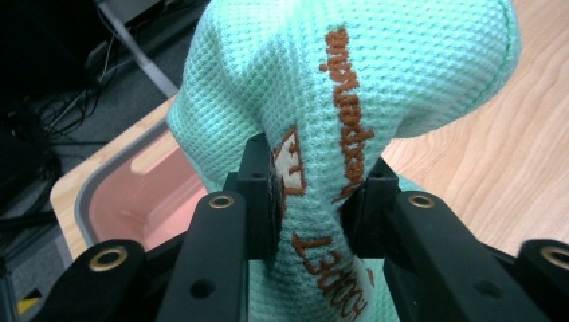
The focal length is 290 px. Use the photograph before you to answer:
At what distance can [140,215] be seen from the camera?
31.8 cm

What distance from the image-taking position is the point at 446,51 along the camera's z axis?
0.072m

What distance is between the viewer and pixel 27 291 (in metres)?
1.067

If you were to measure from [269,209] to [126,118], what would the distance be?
151.9cm

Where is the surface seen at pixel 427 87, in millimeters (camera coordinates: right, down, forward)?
(36, -18, 73)

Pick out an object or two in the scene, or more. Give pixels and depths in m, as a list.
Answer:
- wooden table (483, 167): 0.287 m
- towel (349, 101): 0.070 m

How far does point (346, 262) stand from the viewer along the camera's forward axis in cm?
8.4

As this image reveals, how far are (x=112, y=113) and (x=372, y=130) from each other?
1.626 metres

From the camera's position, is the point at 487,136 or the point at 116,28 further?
the point at 116,28

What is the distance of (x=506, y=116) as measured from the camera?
0.310 m

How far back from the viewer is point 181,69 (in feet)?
4.920

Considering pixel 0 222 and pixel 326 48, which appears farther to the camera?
pixel 0 222

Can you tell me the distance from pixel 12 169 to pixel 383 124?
5.305ft

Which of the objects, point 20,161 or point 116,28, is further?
point 116,28

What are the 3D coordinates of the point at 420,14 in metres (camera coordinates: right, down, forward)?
(0.033, -0.036, 0.070)

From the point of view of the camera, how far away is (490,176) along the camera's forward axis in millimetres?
281

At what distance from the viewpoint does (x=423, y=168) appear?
29.9 cm

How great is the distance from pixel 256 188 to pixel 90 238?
22.6 centimetres
